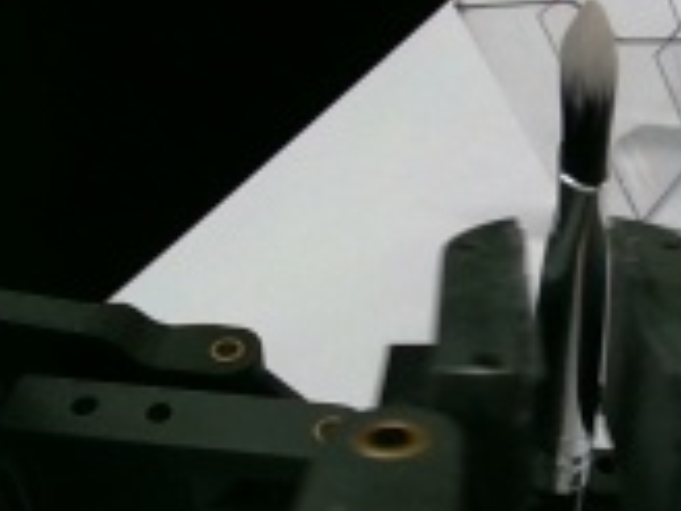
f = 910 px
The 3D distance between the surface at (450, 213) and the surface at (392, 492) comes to 13.9 inches.
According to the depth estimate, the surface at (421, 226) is 16.5 inches from the camera.
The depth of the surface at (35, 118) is 43.2 inches.
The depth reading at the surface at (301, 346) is 15.7 inches.
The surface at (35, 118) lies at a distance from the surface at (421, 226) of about 31.1 inches.
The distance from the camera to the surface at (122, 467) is 4.9 inches.
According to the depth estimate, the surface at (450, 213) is 16.2 inches from the camera.
